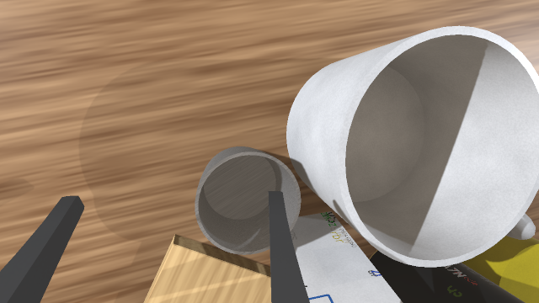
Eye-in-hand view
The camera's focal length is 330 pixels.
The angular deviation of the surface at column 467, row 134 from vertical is 1 deg.
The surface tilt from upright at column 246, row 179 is 90 deg.
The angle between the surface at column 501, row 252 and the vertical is 0 deg.
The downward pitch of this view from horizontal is 75 deg.
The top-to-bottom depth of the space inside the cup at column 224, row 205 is 4 cm.
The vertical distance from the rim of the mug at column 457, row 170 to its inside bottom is 7 cm.
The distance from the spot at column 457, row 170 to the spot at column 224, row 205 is 13 cm.
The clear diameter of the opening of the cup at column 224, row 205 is 5 cm.
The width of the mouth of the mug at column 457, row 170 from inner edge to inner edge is 9 cm.
